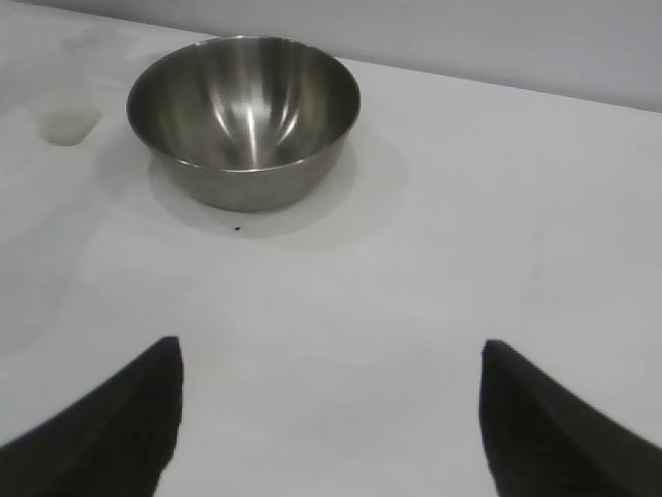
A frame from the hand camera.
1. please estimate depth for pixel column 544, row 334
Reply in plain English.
I'd estimate 0.424 m.
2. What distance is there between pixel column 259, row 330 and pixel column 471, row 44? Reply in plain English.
My estimate is 0.491 m.
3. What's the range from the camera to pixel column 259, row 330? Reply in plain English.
Estimated at 0.416 m.
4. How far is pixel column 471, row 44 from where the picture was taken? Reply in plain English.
It's roughly 0.697 m from the lens.
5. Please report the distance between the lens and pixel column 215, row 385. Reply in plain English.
Looks like 0.383 m.
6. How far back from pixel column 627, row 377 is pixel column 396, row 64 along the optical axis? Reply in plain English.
My estimate is 0.340 m.
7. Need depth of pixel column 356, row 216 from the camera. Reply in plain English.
0.507 m or so.
